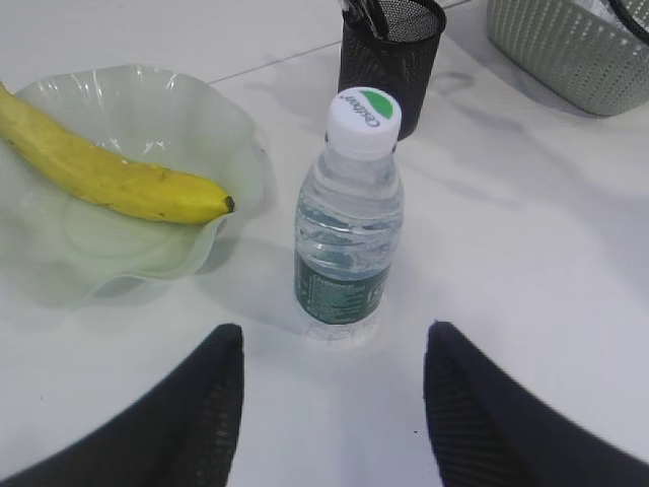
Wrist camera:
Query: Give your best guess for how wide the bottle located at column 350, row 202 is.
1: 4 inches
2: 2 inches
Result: 2
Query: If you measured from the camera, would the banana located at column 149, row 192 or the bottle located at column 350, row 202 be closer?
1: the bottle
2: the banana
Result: 1
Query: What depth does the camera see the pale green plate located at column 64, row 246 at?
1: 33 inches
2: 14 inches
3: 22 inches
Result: 2
